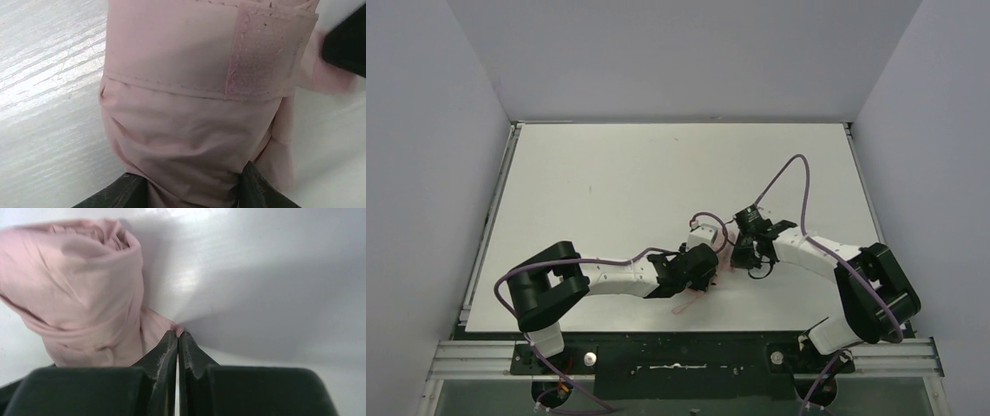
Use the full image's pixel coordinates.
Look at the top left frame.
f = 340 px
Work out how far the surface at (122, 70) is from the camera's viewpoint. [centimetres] Somewhere near 10.1 cm.
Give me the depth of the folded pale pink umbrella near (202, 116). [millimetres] The camera is 99 mm from the folded pale pink umbrella near (202, 116).
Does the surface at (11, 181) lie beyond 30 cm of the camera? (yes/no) No.
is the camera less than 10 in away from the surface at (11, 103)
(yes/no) Yes.
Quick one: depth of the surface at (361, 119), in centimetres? It's 15.3 cm away.
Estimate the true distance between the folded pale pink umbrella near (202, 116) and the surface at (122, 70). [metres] They're about 0.027 m apart.
